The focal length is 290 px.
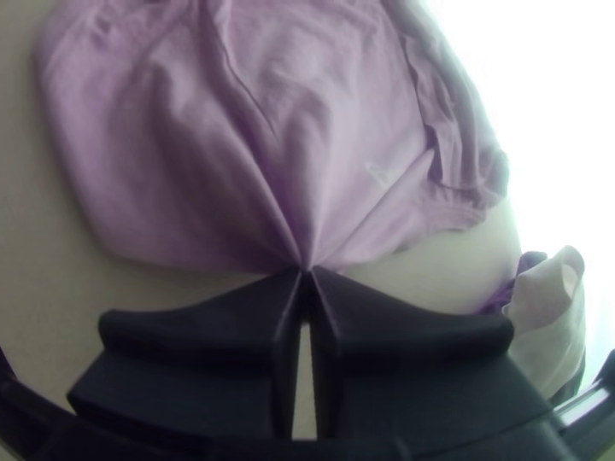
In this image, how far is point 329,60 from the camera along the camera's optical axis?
0.559 feet

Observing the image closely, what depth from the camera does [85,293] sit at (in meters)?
0.10

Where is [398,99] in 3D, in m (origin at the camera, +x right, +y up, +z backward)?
(0.074, 0.104, -0.212)

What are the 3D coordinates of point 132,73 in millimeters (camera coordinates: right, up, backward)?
(-89, 76, -113)

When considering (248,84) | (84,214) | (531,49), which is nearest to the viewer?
(84,214)

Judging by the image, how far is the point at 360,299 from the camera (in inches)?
2.54

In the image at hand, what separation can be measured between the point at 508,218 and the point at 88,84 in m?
0.44

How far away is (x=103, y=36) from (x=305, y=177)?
13.8 centimetres

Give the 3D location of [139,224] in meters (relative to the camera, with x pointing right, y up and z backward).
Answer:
(-0.074, 0.001, -0.114)

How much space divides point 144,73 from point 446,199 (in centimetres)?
23.3

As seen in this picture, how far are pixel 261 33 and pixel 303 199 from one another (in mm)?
111

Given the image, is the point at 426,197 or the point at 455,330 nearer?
the point at 455,330

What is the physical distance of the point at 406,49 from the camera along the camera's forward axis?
0.22 m

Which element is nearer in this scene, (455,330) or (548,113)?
(455,330)

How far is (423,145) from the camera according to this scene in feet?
0.71

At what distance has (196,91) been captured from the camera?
0.12 metres

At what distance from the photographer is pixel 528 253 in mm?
297

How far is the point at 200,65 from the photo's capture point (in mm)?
124

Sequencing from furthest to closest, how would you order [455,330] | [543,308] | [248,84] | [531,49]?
[531,49], [543,308], [248,84], [455,330]

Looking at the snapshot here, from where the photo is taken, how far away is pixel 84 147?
0.333 feet

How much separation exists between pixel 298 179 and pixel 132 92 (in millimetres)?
94

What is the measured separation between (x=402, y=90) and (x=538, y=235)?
400 millimetres

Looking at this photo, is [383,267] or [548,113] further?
[548,113]
